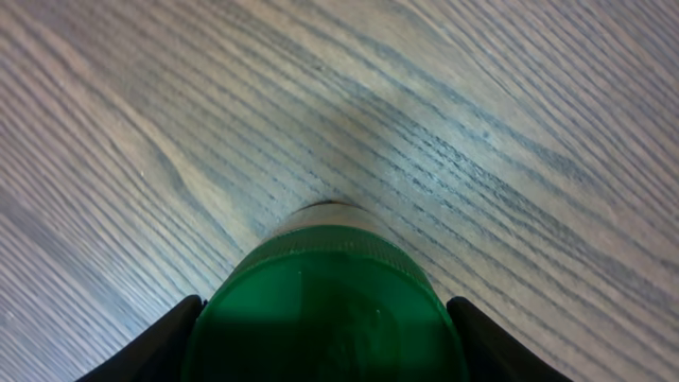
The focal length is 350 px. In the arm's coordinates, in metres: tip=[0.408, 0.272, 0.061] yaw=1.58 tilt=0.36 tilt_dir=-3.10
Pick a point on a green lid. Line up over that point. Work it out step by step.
Green lid: pixel (324, 312)
Going straight down, the gripper lands at: (335, 316)
Gap right in the image ≈ -0.002 m
Gap up in the image ≈ 0.010 m
Image right, in the arm's axes = (cos(yaw), sin(yaw)) = (cos(1.58), sin(1.58)) = (-0.009, 1.000)
Image up, in the arm's axes = (-sin(yaw), cos(yaw)) = (-1.000, -0.009)
Move = gap right · image right + gap up · image up = -0.002 · (-0.009, 1.000) + 0.010 · (-1.000, -0.009) = (-0.010, -0.002) m
Target = tip + move = (0.408, 0.272) + (-0.010, -0.002) = (0.398, 0.270) m
Distance to move = √((-0.010)² + (-0.002)²) = 0.010 m
Lined up to begin with (within 0.02 m)? 0.010 < 0.02, so yes
